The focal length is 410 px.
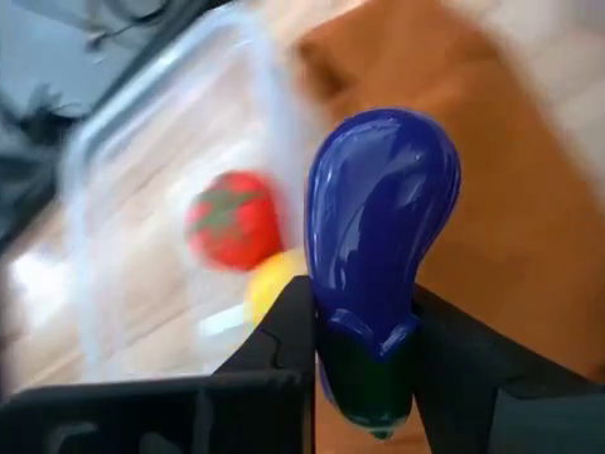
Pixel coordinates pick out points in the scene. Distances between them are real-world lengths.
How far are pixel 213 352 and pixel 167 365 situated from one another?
5.2 centimetres

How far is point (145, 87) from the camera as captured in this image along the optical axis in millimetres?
234

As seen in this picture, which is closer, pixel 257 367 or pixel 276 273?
pixel 257 367

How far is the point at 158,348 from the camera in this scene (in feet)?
1.019

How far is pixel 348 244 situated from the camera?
0.301 ft

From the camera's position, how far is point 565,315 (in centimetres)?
13.2

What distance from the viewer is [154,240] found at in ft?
1.063

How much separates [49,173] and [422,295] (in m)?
0.416

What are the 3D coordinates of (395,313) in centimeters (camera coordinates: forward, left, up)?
(9.0, -2.1, -1.9)

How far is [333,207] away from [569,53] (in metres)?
0.147

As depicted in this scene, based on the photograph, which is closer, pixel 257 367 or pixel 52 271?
pixel 257 367

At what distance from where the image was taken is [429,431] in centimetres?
8.6

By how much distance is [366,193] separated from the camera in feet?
0.298

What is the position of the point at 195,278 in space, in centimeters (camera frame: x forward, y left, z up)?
(29.1, 7.4, -3.6)

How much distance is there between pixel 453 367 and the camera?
0.243ft

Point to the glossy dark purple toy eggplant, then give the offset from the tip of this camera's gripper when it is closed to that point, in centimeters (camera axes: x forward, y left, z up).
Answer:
(381,216), offset (-1.8, -0.2, 2.2)

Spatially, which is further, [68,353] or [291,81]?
[68,353]

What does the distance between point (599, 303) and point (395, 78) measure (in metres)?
0.110
